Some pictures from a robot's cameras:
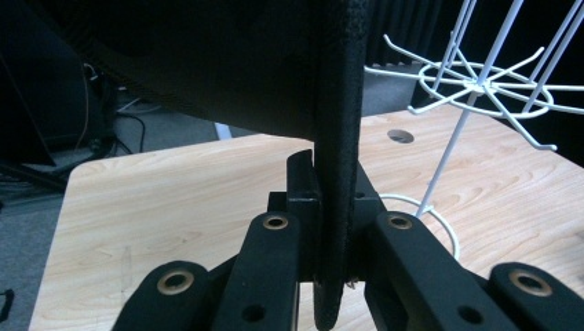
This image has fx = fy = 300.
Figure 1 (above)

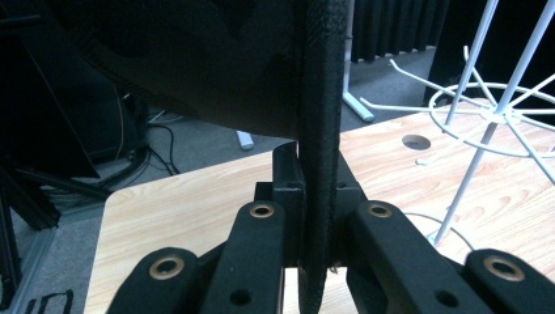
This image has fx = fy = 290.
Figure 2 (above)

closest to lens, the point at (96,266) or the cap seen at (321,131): The cap seen at (321,131).
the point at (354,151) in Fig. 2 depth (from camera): 20 inches.
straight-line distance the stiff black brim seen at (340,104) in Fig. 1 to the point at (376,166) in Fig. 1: 17 inches.
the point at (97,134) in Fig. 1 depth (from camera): 54 inches.
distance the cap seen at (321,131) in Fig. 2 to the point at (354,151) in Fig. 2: 18 inches.
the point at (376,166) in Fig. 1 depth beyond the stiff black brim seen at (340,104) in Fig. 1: 17 inches.
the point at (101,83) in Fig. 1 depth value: 57 inches.
